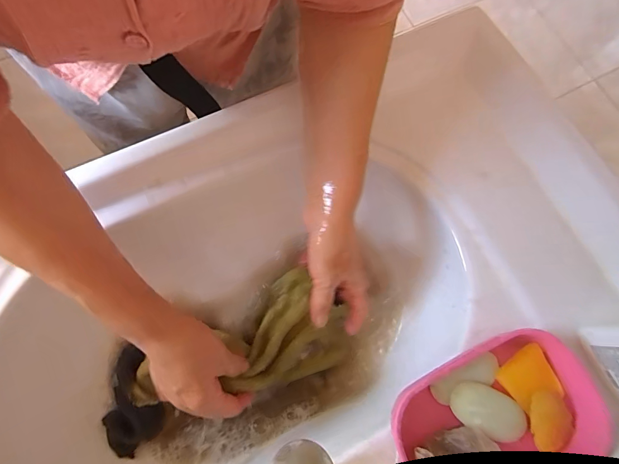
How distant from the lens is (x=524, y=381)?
33.0 centimetres

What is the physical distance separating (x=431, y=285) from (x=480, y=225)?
0.090 metres

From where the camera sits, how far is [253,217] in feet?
1.469

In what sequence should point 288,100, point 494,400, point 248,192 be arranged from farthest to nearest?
point 248,192, point 288,100, point 494,400

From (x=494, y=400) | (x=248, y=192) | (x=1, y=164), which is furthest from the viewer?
(x=248, y=192)

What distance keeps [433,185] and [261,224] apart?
0.210m

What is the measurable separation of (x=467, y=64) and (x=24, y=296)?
21.24 inches

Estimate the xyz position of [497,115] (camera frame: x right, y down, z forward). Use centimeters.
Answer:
(21.4, -13.3, 40.4)

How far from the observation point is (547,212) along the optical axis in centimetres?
38.4

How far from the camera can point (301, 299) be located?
1.482 ft

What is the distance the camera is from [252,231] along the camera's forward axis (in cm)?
45.2

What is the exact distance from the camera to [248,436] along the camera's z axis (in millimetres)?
417

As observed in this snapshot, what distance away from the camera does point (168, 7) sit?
198 mm

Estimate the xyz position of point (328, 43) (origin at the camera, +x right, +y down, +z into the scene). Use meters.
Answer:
(0.015, -0.151, 0.285)

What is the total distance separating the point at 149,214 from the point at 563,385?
44.9 centimetres

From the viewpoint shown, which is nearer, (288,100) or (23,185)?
(23,185)

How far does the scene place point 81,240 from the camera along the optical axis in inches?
11.13

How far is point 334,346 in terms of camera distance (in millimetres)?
450

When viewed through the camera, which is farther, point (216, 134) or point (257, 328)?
point (257, 328)

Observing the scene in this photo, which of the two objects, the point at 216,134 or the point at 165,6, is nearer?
the point at 165,6

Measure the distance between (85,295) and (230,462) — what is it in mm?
266

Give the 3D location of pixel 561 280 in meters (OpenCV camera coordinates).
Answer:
(0.267, 0.052, 0.377)

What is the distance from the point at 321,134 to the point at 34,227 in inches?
9.23
